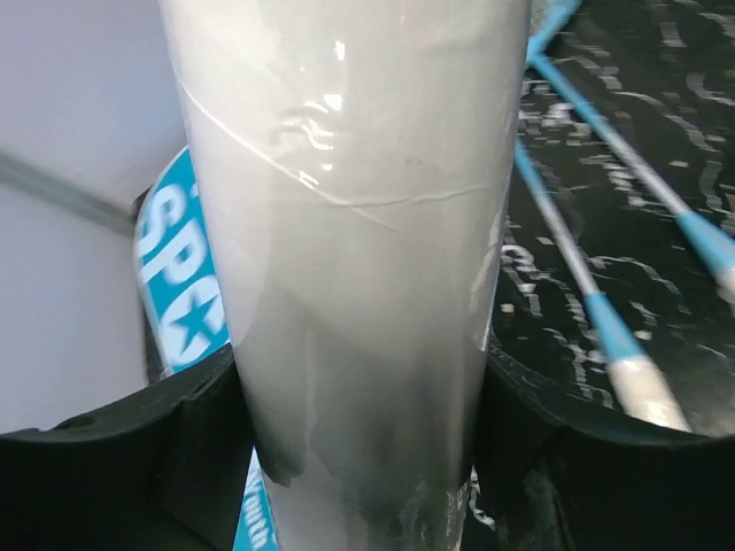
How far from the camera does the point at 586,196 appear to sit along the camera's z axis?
1.108ft

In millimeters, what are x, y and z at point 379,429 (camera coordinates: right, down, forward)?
(2, 30, 90)

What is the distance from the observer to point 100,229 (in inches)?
25.78

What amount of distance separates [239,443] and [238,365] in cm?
2.3

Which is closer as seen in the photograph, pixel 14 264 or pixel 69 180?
pixel 14 264

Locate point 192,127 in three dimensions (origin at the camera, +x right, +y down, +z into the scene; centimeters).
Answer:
(-3.0, -2.6, 7.5)

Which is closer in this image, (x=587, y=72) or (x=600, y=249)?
(x=600, y=249)

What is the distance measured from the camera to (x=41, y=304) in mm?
518

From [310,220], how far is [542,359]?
0.29 metres

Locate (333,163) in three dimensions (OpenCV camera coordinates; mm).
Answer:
(-5, -17, 66)

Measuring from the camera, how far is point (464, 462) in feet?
0.36

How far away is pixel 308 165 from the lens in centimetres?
6.7

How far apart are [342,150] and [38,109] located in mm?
644

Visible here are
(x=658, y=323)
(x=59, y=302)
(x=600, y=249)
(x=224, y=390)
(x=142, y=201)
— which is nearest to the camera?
(x=224, y=390)

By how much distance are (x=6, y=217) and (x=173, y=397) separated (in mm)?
616

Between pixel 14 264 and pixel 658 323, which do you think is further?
pixel 14 264

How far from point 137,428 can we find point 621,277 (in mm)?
320

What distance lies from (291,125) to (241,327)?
44mm

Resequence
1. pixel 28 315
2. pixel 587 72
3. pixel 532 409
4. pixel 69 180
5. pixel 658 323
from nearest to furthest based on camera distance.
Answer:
pixel 532 409 → pixel 658 323 → pixel 587 72 → pixel 28 315 → pixel 69 180

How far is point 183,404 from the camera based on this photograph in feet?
0.27

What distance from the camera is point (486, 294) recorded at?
0.09m

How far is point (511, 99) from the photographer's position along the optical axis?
0.236 feet

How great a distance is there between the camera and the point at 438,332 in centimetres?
8.2
